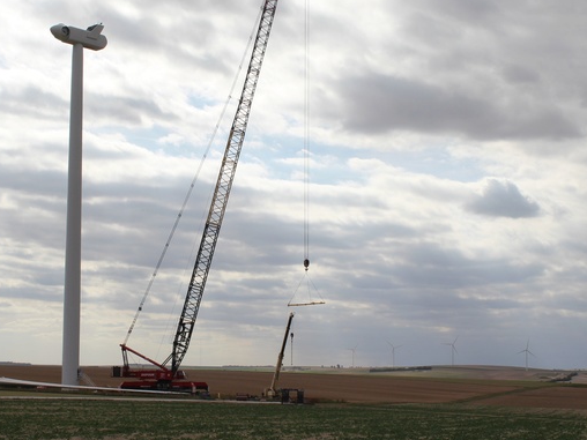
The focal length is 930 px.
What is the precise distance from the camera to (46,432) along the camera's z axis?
43.4m

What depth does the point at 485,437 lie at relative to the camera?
54734 mm

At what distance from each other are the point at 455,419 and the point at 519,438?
21.1m

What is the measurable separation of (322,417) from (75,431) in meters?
29.3

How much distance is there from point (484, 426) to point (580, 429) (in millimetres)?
7954

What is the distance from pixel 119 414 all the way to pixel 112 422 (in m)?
9.61

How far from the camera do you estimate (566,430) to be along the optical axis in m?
67.1

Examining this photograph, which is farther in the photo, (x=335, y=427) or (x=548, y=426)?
(x=548, y=426)

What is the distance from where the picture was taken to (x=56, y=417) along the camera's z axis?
5459cm

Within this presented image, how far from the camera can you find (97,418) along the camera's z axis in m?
56.1

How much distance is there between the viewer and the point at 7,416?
5401 cm

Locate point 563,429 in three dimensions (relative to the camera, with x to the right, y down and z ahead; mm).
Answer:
(19336, 15006, 68571)

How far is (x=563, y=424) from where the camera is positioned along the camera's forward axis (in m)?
76.4

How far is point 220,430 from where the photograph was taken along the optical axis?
5108cm

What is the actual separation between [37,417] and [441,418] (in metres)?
35.9

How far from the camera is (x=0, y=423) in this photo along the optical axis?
157 feet

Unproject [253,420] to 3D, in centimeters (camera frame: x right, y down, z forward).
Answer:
(-268, 1339, 6251)

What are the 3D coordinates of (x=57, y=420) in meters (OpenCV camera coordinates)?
(-13.12, 11.16, 51.52)

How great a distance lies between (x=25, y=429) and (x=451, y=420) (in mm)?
38530

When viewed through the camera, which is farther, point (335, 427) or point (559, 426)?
point (559, 426)
